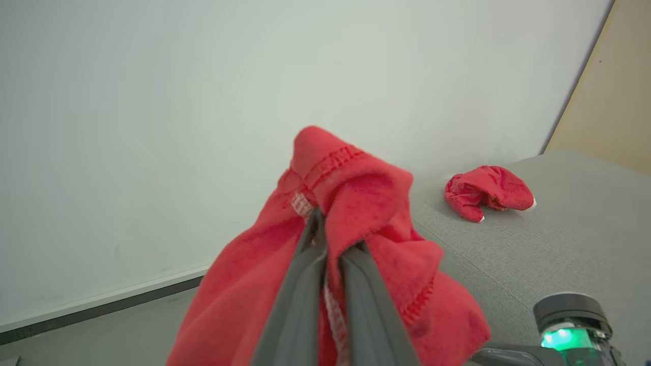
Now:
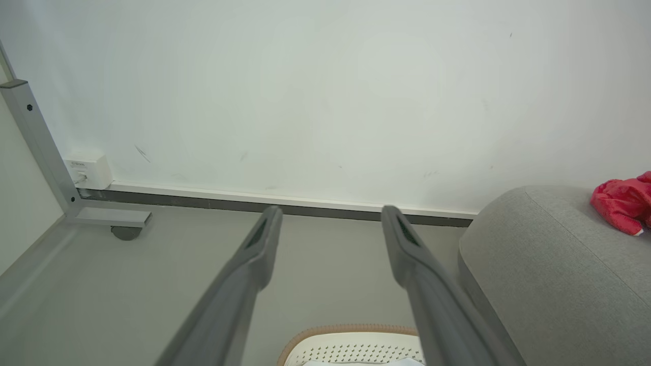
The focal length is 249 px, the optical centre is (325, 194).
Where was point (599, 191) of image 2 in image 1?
[448, 190]
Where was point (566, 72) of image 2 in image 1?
[402, 89]
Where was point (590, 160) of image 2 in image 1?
[445, 148]
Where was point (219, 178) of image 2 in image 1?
[98, 281]
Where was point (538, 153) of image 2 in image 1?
[404, 155]
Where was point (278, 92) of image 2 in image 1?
[135, 176]
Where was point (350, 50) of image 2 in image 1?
[200, 117]
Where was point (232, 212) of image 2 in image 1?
[128, 310]
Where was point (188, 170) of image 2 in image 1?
[54, 287]
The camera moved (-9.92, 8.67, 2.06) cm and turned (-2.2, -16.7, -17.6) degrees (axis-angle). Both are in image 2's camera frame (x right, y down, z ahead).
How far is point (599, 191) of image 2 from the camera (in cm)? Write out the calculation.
Same point in image 1: (448, 190)
Lens distortion: too large to triangulate
Depth by eye ≈ 46.5 cm
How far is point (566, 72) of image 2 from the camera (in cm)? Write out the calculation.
Same point in image 1: (402, 89)
Lens distortion: too large to triangulate
Depth by eye ≈ 60.6 cm
